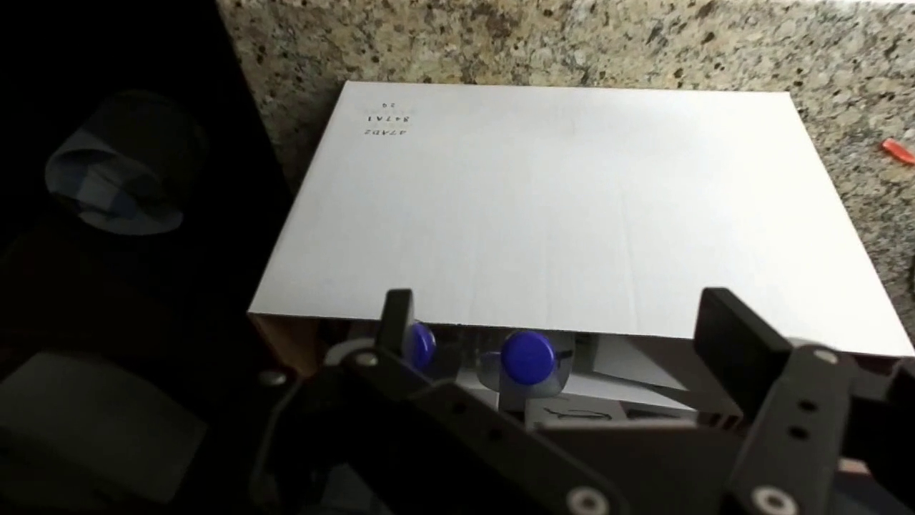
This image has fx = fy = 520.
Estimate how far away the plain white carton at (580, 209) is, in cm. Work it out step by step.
Physical size ≈ 38.4 cm
Endpoints: (298, 194), (852, 225)
Size in the image = √((852 - 298)² + (225 - 194)²) = 555 px
Depth = focal length × physical size / size in the image = 520 × 38.4 / 555 = 36.0 cm
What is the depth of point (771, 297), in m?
0.31
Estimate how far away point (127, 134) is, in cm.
154.6
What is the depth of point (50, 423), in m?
1.91
